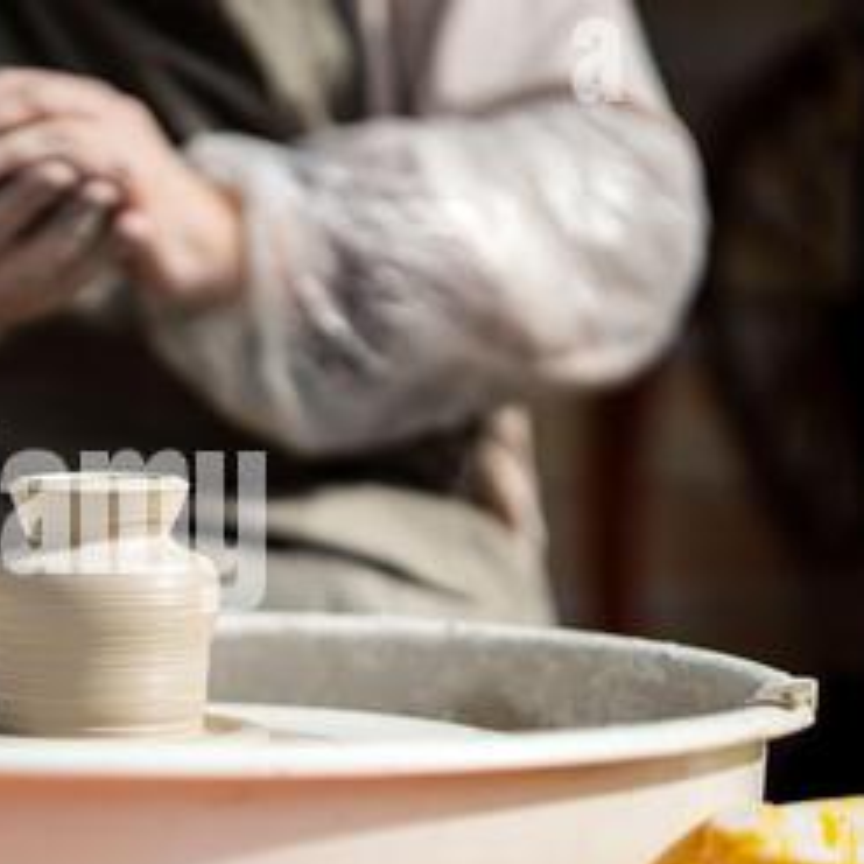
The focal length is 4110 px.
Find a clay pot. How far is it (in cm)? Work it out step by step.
Pixel: (99, 610)
Opposite edges: (92, 732), (106, 473)
Apparent size = sqrt((106 - 92)^2 + (732 - 473)^2) = 259 px
Actual size: about 11.4 cm
Depth = focal length * actual size / apparent size = 4110 * 11.4 / 259 = 180.9 cm
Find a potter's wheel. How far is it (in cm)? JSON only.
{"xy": [99, 848], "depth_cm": 159.6}
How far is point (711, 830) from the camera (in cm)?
169.3
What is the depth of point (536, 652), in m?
1.99
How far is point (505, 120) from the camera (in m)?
2.63
